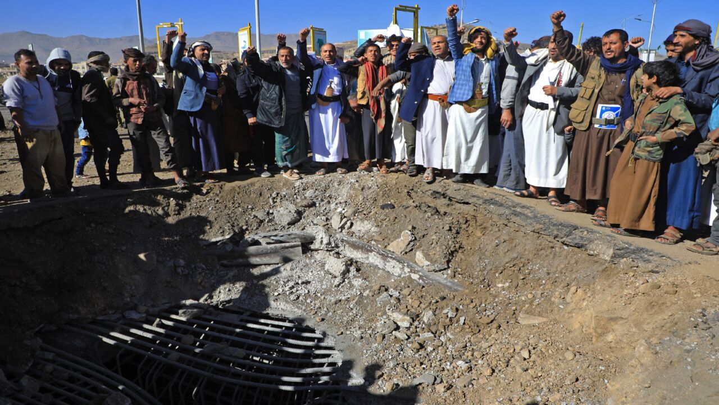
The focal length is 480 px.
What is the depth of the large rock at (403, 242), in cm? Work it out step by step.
Edge pixels: (393, 252), (413, 233)
Real size: about 30.9 cm
Size in pixels = sqrt((413 - 393)^2 + (252 - 233)^2) = 28 px
Distance = focal length * real size / size in pixels = 480 * 30.9 / 28 = 529.7 cm
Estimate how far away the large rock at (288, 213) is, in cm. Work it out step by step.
Edge pixels: (273, 215), (301, 215)
Real size: about 35.6 cm
Size in pixels = 301 - 273 = 28 px
Distance = focal length * real size / size in pixels = 480 * 35.6 / 28 = 610.3 cm
